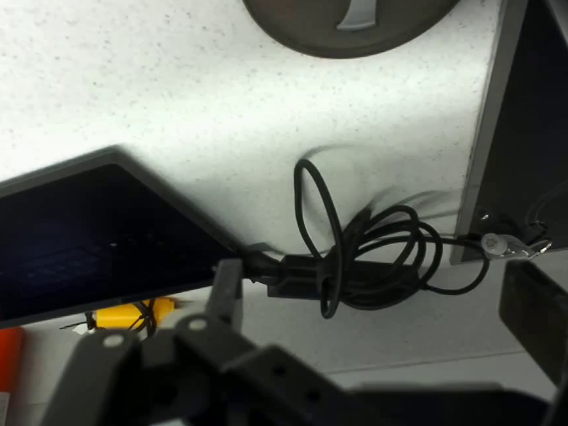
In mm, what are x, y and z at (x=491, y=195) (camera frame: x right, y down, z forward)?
(183, -15, 429)

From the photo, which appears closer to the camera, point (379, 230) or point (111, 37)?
point (111, 37)

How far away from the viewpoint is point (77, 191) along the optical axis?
35.6 cm

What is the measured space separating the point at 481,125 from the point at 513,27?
0.086 meters

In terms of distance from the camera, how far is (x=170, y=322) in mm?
620

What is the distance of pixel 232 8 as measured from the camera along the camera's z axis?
24.2cm

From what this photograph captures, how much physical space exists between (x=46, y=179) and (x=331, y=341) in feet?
1.362

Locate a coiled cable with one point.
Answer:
[343,266]

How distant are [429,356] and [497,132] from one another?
34.6 centimetres

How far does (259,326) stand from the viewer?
65.7 centimetres

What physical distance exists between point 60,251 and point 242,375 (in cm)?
40.5

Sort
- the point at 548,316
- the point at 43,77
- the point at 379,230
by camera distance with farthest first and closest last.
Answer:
the point at 379,230 → the point at 43,77 → the point at 548,316

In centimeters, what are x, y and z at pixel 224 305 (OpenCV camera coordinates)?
(-1.6, 2.4, 12.7)

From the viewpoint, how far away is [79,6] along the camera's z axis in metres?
0.233

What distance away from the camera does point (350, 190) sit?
16.33 inches

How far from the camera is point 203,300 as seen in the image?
0.651 metres

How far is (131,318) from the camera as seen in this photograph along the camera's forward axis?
0.599 meters

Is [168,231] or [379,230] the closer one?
[168,231]
